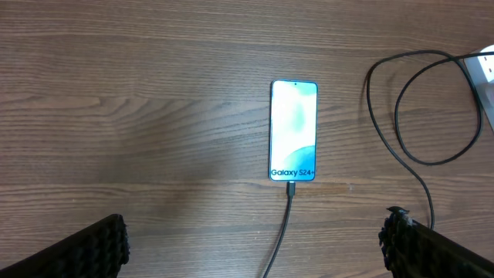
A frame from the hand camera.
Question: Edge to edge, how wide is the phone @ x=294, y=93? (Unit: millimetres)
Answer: 74 millimetres

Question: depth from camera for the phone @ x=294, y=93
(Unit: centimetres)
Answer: 39.4 centimetres

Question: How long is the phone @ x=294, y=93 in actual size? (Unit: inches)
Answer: 6.2 inches

